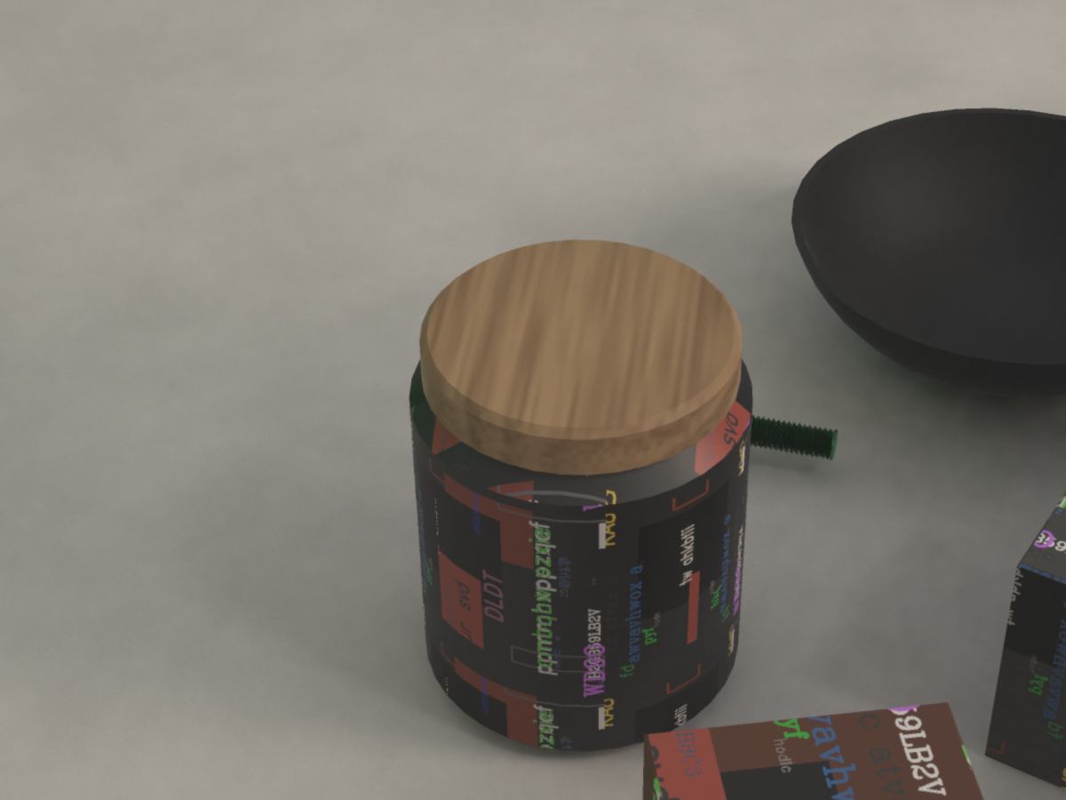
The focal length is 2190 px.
Operator: how about the jar at (581, 492), is it farther than 30cm from the camera
[A] Yes
[B] No
Robot: A
Operator: How far do you reckon point (561, 796) is from point (727, 732)?
[A] 4.6cm
[B] 8.7cm
Robot: B
Operator: Say the depth of point (727, 732).
[A] 89.8cm
[B] 28.4cm
[C] 50.5cm
Robot: C
